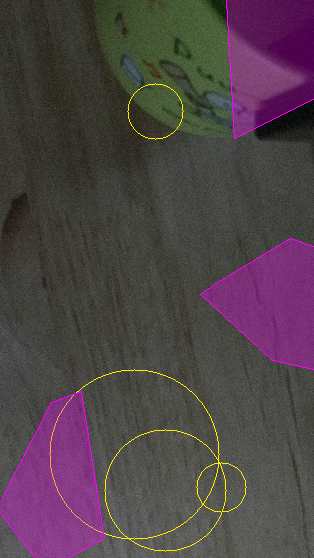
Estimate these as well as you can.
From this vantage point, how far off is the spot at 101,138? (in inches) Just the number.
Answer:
11.0
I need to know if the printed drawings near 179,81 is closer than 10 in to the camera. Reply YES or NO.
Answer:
YES
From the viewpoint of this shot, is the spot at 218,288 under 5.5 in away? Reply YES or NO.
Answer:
NO
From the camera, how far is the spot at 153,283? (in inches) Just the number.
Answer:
11.8
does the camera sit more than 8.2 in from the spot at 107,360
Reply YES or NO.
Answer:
YES
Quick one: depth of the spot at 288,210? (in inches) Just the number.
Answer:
12.4
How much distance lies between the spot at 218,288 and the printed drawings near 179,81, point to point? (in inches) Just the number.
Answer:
5.8
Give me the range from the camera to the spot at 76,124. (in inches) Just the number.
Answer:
10.9
